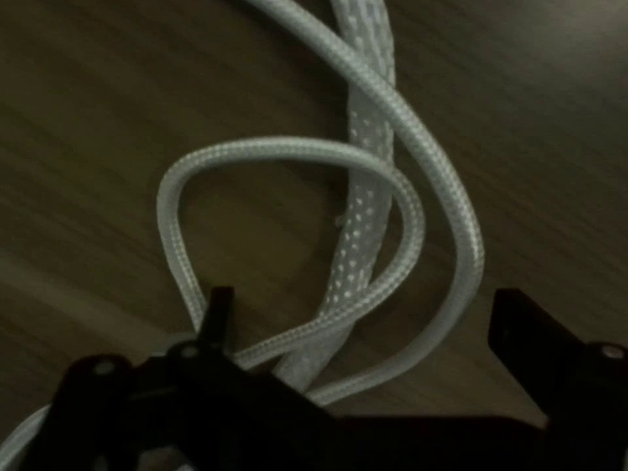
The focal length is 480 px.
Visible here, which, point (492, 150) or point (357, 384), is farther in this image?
point (357, 384)

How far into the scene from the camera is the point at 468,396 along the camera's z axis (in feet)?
0.645

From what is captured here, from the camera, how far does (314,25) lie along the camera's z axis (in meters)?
0.132

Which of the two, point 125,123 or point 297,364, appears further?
point 297,364

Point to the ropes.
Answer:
(465,229)

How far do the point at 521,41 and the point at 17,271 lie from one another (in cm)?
17.8

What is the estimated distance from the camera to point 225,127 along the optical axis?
0.484 ft

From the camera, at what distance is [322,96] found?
14.7cm

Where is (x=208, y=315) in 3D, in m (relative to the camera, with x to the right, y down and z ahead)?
(-0.029, 0.022, 0.131)

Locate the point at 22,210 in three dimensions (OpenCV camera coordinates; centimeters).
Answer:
(-9.6, -0.8, 15.0)

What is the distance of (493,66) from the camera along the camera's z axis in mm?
150

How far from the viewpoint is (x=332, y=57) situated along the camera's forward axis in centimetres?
13.6

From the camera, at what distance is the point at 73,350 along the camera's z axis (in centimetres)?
17.1

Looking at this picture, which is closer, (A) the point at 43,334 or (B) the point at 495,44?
(B) the point at 495,44

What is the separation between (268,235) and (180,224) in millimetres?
30

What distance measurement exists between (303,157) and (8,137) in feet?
0.301

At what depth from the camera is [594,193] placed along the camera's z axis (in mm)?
169

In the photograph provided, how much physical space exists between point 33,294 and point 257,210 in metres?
0.085
